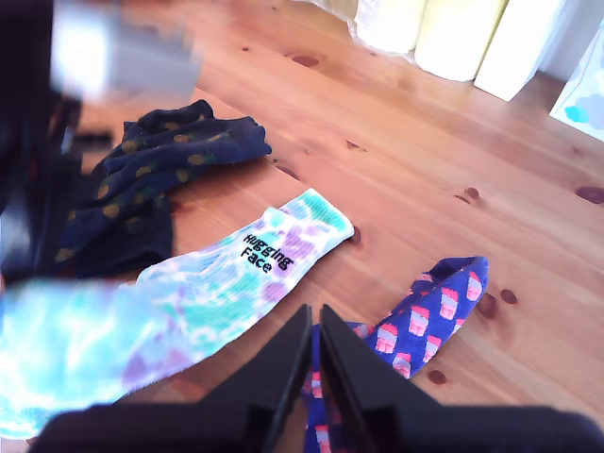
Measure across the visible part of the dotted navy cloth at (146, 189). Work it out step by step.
Real span ≈ 21.7 cm
Opposite edges: (70, 268), (215, 119)
Apparent span = √((215 − 70)² + (268 − 119)²) = 208 px
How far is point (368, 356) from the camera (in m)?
0.097
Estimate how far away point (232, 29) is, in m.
0.662
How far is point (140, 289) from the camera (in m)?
0.325
